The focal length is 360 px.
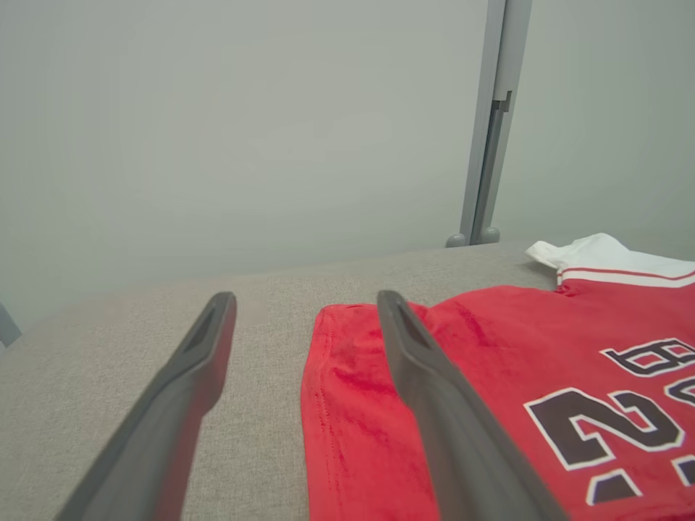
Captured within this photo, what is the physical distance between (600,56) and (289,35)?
1.762 feet

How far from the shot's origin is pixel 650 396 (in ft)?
0.734

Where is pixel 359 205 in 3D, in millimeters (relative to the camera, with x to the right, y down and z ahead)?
(22, -105, 681)

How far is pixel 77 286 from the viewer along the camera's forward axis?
2.064ft

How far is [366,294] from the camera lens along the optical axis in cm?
35.1

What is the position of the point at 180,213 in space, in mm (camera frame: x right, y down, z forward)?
(-301, -85, 614)

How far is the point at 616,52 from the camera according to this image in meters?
0.646

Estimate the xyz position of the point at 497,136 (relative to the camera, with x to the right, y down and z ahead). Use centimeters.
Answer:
(27.5, -22.9, 68.2)

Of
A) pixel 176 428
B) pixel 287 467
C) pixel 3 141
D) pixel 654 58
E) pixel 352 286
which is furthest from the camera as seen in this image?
pixel 654 58

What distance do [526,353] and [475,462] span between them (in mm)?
210

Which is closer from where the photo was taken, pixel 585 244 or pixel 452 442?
pixel 452 442

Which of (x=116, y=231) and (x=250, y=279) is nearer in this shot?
(x=250, y=279)

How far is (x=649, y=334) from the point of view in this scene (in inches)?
10.57

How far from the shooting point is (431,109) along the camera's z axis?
0.632m

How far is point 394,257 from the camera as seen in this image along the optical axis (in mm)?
422

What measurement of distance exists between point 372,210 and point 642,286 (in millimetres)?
443

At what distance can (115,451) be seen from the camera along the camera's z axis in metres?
0.055

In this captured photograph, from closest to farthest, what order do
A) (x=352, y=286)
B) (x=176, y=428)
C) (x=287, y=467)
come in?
(x=176, y=428) → (x=287, y=467) → (x=352, y=286)

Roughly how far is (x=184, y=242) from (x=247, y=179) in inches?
6.70

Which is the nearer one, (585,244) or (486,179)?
(585,244)

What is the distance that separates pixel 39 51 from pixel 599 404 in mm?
755

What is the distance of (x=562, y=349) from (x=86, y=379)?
1.201 feet

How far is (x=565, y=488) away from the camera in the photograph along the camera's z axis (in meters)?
0.181
